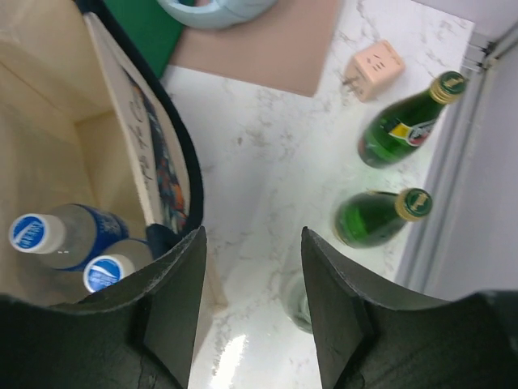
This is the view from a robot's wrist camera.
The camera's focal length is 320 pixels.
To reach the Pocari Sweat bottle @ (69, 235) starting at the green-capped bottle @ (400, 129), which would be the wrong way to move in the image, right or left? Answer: Right
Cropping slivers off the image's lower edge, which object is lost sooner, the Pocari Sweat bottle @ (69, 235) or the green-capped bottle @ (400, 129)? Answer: The Pocari Sweat bottle
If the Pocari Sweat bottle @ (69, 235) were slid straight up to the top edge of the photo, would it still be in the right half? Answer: No
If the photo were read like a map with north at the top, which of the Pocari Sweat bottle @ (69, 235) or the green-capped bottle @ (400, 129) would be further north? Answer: The green-capped bottle
